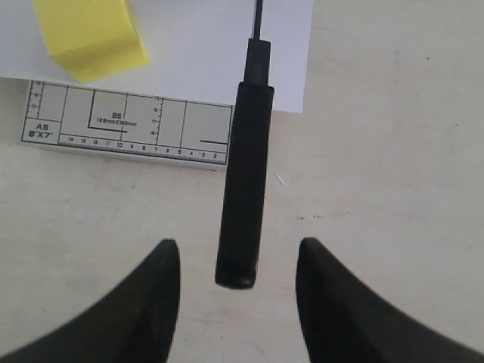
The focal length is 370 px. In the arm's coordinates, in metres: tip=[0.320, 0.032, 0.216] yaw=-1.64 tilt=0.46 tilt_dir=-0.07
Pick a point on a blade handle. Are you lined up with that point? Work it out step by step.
Blade handle: pixel (246, 190)
Where the gripper would land: (237, 249)
Gap right in the picture ≈ 0.004 m
Gap up in the picture ≈ 0.026 m
Picture right, in the arm's axes = (cos(yaw), sin(yaw)) = (cos(-1.64), sin(-1.64)) = (-0.069, -0.998)
Picture up, in the arm's axes = (-sin(yaw), cos(yaw)) = (0.998, -0.069)
Move = gap right × picture right + gap up × picture up = 0.004 × (-0.069, -0.998) + 0.026 × (0.998, -0.069) = (0.026, -0.006) m
Target = tip + move = (0.320, 0.032) + (0.026, -0.006) = (0.346, 0.026) m
Length of the move = √(0.026² + (-0.006)²) = 0.027 m
Lined up (within 0.02 m)? 0.027 ≥ 0.02, so no
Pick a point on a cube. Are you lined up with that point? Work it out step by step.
Cube: pixel (91, 33)
Where the gripper would land: (237, 249)
Gap right in the picture ≈ -0.103 m
Gap up in the picture ≈ 0.137 m
Picture right, in the arm's axes = (cos(yaw), sin(yaw)) = (cos(-1.64), sin(-1.64)) = (-0.069, -0.998)
Picture up, in the arm's axes = (-sin(yaw), cos(yaw)) = (0.998, -0.069)
Move = gap right × picture right + gap up × picture up = -0.103 × (-0.069, -0.998) + 0.137 × (0.998, -0.069) = (0.144, 0.093) m
Target = tip + move = (0.320, 0.032) + (0.144, 0.093) = (0.464, 0.125) m
Length of the move = √(0.144² + 0.093²) = 0.171 m
Lined up (within 0.02 m)? 0.171 ≥ 0.02, so no
